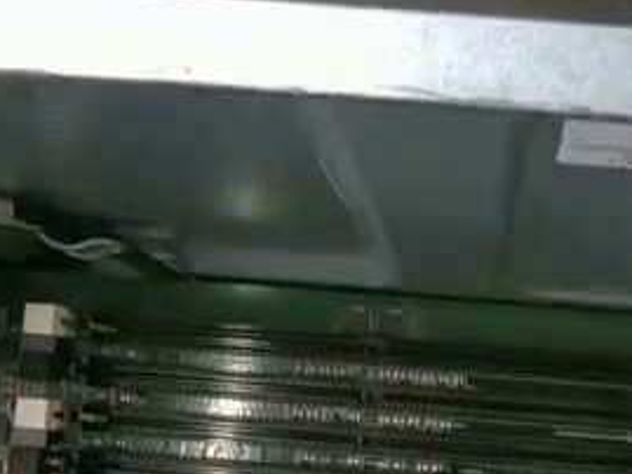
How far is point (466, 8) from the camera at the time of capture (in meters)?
0.068

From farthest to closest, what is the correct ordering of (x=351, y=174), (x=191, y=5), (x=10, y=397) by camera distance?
1. (x=10, y=397)
2. (x=351, y=174)
3. (x=191, y=5)

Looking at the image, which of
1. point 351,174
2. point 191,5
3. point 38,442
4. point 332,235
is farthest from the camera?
point 38,442

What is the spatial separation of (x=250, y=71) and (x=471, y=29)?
0.052ft

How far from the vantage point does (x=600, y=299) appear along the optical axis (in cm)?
19.6

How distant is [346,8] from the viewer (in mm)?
69

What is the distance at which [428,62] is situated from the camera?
6.8cm

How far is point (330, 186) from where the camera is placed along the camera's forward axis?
141mm

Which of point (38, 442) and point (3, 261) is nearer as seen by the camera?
point (38, 442)

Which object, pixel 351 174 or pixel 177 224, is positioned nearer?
pixel 351 174

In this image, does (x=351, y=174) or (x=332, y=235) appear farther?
(x=332, y=235)

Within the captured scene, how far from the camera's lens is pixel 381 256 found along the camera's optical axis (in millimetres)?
184

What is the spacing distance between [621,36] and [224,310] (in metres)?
0.163

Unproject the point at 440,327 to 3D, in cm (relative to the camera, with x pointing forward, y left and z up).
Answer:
(21.0, -2.8, -2.0)

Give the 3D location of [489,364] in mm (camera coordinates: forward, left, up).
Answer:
(206, -39, -29)

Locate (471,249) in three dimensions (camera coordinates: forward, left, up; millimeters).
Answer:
(166, -28, -2)

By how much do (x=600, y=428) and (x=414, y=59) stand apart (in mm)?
152

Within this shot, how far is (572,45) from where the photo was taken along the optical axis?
0.066 metres

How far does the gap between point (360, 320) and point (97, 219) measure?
0.197ft

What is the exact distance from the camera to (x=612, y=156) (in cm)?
10.8

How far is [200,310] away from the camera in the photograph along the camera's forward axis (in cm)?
22.1

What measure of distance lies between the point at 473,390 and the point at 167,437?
70 mm
